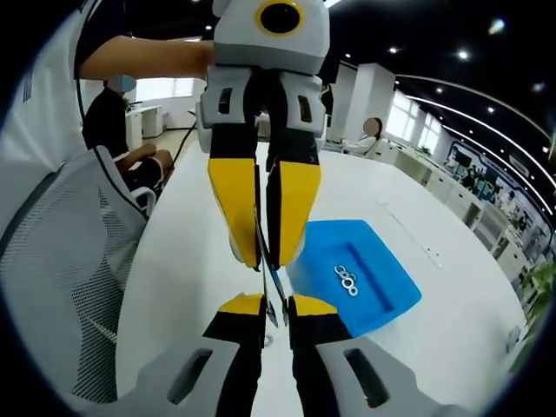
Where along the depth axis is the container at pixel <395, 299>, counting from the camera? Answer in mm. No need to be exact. 205mm
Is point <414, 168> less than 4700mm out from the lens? Yep
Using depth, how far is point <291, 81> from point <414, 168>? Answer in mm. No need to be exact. 3207mm
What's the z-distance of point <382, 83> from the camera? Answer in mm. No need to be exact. 2868mm
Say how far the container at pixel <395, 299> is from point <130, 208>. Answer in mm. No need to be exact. 444mm
